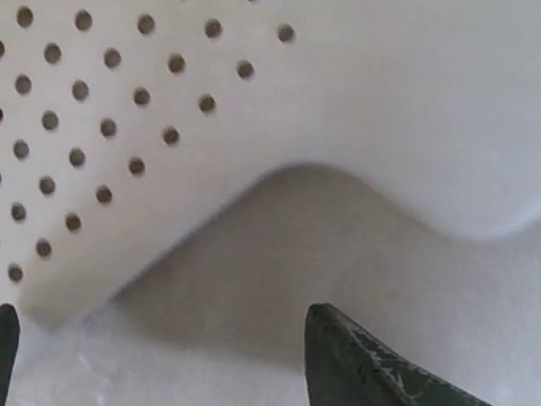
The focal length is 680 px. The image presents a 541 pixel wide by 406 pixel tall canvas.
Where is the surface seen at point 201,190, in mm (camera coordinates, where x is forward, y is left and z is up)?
(157, 16, 3)

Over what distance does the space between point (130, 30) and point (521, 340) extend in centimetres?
11.0

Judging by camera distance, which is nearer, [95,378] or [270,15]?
[270,15]

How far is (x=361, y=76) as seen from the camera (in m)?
0.148

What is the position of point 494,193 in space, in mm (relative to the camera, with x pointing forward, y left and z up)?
(149, -47, 2)

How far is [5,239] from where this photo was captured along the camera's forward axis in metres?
0.165

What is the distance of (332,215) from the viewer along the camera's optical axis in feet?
0.506

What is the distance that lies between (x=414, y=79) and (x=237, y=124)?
1.52 inches

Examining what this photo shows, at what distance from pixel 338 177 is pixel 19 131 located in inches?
3.01

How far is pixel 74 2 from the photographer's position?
15.1cm

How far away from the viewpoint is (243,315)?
0.162 m

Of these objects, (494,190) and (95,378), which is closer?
(494,190)

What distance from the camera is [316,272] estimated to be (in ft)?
0.516

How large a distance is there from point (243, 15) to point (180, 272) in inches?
2.39

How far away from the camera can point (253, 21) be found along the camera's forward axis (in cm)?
14.8

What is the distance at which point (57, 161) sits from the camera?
0.522ft

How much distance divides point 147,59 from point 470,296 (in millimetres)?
89

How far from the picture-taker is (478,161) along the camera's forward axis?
0.148m

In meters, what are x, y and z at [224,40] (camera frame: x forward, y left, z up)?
(0.149, 0.010, 0.036)
